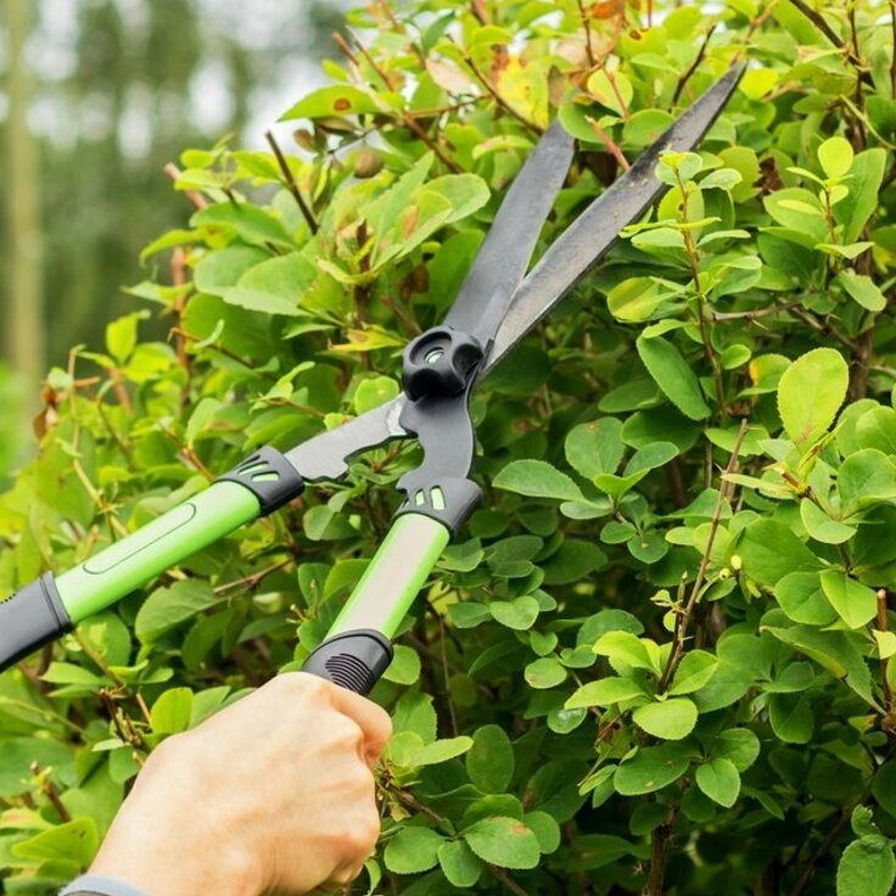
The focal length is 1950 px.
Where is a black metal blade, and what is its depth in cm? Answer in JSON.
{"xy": [604, 219], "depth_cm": 133.7}
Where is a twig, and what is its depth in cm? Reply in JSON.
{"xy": [704, 567], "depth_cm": 116.9}
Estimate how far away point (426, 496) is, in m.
1.226
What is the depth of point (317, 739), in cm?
109.5
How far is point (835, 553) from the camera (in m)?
1.190
